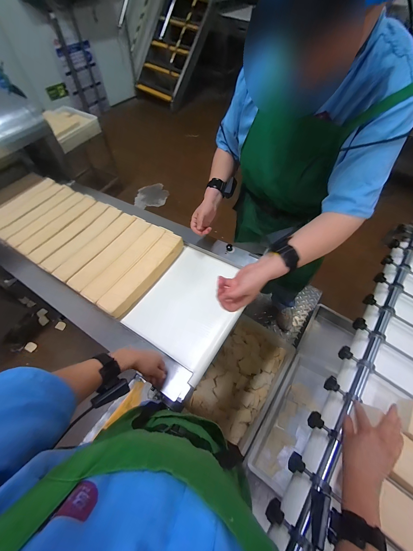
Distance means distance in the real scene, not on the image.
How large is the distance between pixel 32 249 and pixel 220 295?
82.1 centimetres

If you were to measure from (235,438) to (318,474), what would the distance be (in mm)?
893

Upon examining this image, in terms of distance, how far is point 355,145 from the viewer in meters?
0.47

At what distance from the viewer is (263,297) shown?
156.8cm

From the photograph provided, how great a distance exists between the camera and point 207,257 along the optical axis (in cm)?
82.9

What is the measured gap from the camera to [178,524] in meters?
0.19

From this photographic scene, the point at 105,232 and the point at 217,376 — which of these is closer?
the point at 105,232

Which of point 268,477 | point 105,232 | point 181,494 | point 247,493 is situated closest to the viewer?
point 181,494

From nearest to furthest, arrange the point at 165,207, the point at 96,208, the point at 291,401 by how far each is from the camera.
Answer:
the point at 96,208
the point at 291,401
the point at 165,207

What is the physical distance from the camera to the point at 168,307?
85.5 centimetres

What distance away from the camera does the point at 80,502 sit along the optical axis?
172 millimetres

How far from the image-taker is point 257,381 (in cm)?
130.6

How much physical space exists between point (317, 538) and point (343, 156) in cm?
71.5

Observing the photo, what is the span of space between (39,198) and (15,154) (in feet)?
0.86

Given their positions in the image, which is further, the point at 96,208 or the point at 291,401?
the point at 291,401

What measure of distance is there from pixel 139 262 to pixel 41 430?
1.898 feet

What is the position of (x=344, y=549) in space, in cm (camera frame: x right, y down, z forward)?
(20.4, 40.4, 33.0)

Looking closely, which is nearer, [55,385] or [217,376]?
[55,385]

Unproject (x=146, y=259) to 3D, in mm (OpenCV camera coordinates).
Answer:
(-213, -55, 789)

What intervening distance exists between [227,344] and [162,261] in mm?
741

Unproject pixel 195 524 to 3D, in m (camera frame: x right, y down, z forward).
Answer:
(-0.009, 0.216, 0.194)

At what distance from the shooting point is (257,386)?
51.21 inches

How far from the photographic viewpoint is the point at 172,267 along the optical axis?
2.771 feet
